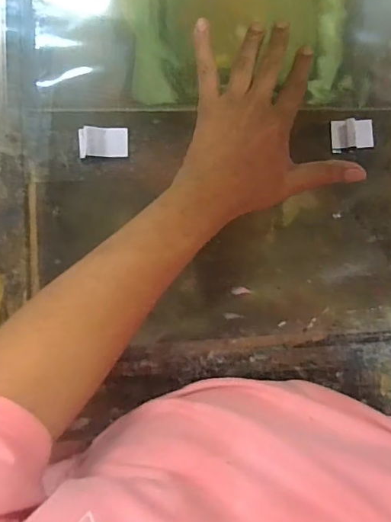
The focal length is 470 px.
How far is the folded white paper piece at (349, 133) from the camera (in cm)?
44.6
